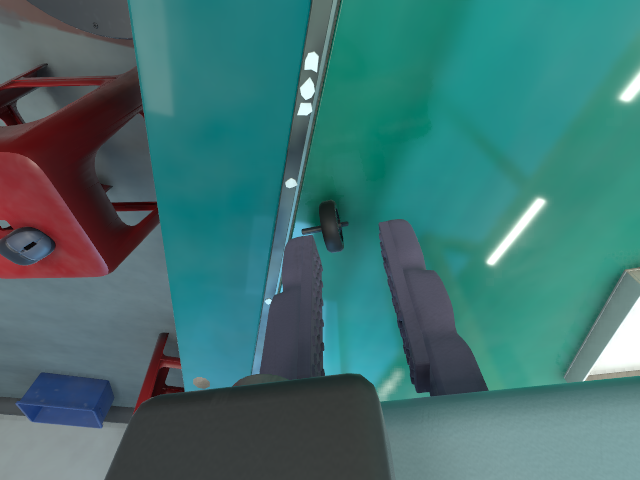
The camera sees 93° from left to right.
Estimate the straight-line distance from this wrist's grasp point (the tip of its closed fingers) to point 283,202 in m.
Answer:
0.03

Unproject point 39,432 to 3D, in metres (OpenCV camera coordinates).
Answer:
(-1.798, 1.234, 1.932)

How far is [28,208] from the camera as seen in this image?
507 millimetres

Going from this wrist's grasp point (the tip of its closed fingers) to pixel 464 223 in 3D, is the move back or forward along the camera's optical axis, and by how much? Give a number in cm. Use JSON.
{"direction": "forward", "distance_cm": 2.7}

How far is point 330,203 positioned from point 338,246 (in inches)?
0.72

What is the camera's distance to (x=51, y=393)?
1733 mm

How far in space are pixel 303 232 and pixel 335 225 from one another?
1.8 centimetres

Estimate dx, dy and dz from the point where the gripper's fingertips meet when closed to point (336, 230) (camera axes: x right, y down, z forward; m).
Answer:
(0.007, -0.007, 0.003)

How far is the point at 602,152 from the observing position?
123mm

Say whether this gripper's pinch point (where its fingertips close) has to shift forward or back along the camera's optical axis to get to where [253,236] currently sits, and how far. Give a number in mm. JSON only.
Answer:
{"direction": "forward", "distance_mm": 31}

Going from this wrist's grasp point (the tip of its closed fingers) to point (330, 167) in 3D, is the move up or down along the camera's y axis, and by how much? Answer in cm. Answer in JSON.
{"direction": "up", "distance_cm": 3.4}

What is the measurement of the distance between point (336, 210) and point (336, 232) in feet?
0.06

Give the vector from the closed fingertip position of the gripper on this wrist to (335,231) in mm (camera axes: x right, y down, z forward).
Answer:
(7, -7, 3)

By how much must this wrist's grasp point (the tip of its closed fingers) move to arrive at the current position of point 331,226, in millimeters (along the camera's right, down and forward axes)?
(5, -9, 2)

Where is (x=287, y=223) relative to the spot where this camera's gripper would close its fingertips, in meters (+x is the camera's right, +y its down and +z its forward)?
(-0.015, -0.011, 0.027)

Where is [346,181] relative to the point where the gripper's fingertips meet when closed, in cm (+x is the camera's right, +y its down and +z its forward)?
(1.2, -2.9, 1.2)

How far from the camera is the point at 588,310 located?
191 mm

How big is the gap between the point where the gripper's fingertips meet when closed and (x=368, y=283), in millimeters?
66

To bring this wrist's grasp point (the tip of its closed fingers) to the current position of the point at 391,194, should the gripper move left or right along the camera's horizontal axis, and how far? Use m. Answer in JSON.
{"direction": "right", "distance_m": 0.032}

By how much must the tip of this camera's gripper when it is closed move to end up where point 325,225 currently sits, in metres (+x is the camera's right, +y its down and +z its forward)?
(0.003, -0.009, 0.003)
